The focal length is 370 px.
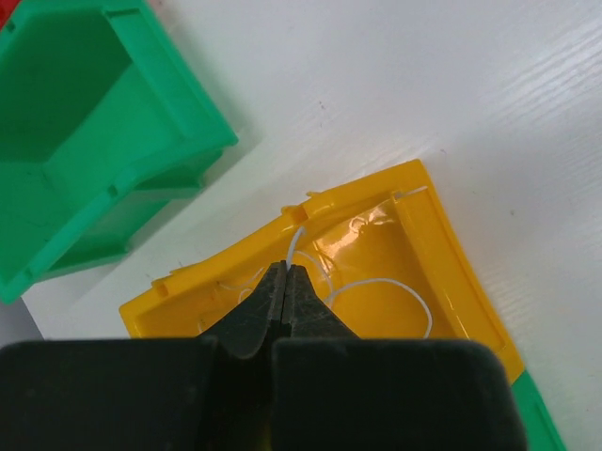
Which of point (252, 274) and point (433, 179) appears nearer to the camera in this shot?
point (433, 179)

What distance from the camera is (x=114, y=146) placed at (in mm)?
286

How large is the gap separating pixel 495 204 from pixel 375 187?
81mm

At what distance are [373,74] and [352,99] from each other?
0.73 inches

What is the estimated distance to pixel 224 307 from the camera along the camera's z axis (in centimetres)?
25.8

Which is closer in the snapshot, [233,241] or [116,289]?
[233,241]

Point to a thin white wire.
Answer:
(378,280)

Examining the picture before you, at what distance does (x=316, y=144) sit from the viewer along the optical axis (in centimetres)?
23.5

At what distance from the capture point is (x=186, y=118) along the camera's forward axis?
8.49 inches

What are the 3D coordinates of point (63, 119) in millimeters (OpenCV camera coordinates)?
(-184, -85, 279)

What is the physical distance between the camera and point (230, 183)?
25.9cm

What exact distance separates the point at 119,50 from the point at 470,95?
23.0 centimetres

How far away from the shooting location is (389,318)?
230 millimetres

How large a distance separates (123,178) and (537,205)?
0.22 metres

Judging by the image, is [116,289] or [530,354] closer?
[530,354]

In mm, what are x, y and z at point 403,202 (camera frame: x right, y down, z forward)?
(49, -14, 181)

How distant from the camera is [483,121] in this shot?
203 mm

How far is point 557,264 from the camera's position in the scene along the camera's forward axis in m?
0.20

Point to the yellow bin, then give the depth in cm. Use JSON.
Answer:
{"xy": [451, 255], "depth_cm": 18.3}
